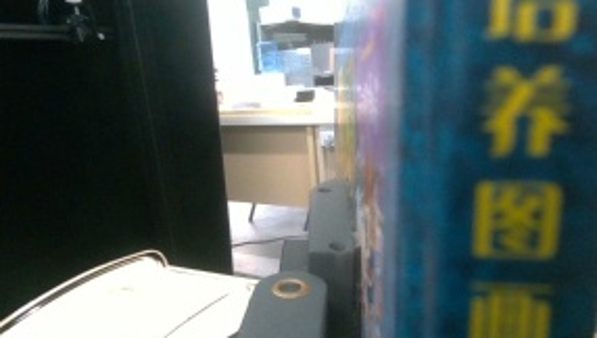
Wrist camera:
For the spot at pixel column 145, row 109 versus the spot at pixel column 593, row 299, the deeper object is the spot at pixel column 145, row 109.
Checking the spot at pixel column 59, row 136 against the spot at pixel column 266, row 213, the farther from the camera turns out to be the spot at pixel column 266, row 213.
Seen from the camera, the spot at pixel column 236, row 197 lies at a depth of 6.6 ft.
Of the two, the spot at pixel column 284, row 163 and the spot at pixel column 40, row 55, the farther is the spot at pixel column 284, row 163.
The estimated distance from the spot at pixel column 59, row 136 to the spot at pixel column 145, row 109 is 0.9 ft.
